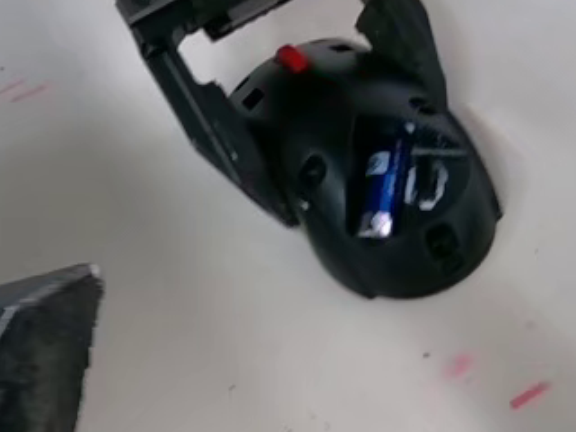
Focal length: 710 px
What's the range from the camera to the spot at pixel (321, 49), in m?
0.24 meters
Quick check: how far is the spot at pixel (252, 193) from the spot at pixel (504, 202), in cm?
8 centimeters
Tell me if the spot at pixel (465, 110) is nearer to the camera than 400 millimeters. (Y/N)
Y
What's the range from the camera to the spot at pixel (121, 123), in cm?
27 centimeters
